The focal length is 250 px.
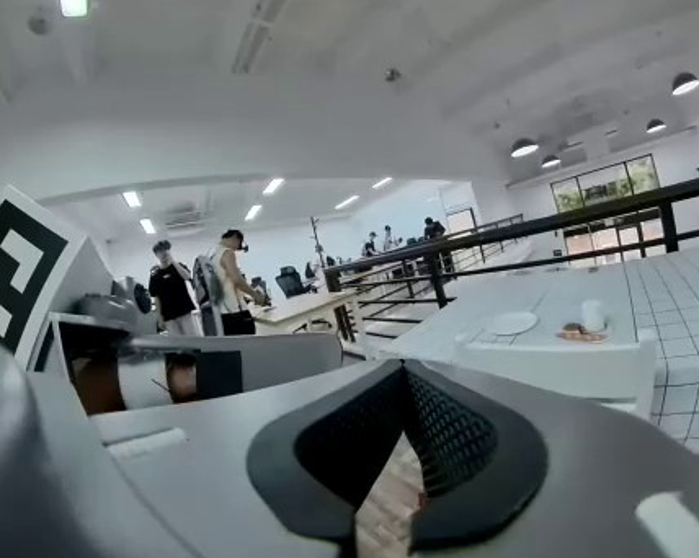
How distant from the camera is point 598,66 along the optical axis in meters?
1.776

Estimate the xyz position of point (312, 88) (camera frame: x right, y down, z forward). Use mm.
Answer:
(-567, -2309, 2555)

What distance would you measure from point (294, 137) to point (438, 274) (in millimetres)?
2208

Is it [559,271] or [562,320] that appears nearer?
[562,320]

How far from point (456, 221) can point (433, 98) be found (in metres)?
2.517

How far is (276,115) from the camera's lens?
7.921 ft

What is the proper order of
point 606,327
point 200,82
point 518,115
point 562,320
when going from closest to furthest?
point 606,327 → point 562,320 → point 200,82 → point 518,115

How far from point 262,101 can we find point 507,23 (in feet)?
10.420

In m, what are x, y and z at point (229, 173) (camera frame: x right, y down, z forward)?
(-1.226, -0.988, 2.270)

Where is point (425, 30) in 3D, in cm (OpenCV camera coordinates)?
(74.1, -290.5, 191.0)

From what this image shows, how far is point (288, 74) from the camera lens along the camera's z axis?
2.409m

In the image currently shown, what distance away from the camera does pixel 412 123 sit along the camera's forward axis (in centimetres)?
330.0

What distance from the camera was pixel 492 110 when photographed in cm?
344.3

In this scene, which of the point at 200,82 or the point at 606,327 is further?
the point at 200,82

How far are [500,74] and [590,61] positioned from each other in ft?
5.460

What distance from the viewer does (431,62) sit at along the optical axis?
2446 mm

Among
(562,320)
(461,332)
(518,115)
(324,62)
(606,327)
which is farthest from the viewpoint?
(518,115)

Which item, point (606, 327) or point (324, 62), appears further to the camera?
point (324, 62)

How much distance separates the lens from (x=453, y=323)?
80.8 centimetres

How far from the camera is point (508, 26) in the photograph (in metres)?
1.656

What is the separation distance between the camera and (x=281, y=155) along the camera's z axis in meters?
2.504

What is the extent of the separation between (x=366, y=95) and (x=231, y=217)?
3.792 metres

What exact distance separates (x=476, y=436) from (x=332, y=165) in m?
3.088
